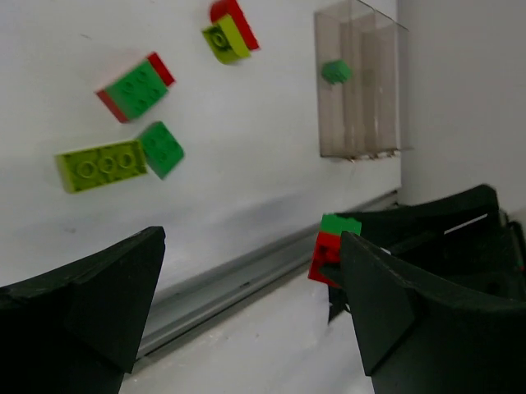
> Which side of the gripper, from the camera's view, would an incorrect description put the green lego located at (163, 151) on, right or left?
right
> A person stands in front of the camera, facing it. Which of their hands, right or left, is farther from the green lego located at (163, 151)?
left
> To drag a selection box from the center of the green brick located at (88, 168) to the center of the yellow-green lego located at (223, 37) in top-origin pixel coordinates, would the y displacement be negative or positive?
negative
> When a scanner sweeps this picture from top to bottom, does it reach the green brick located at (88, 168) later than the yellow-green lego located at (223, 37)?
yes
